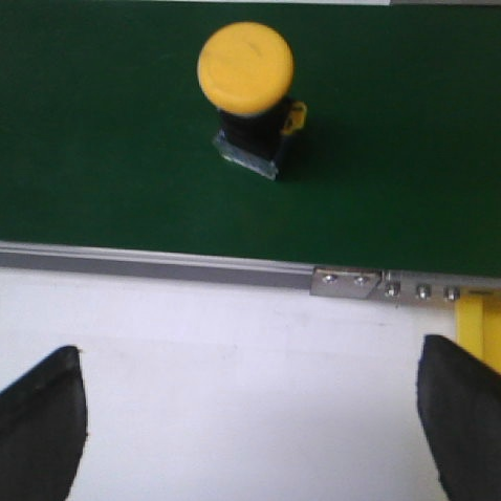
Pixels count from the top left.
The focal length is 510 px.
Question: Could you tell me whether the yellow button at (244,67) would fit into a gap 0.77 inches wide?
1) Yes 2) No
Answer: 2

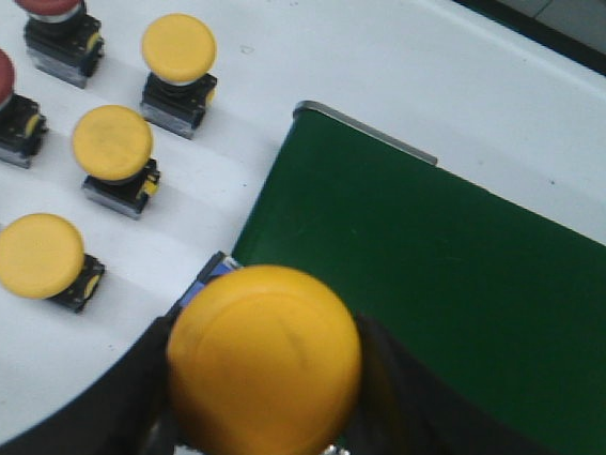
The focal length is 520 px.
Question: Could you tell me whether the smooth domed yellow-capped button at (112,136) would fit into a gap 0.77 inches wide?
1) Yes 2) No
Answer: 2

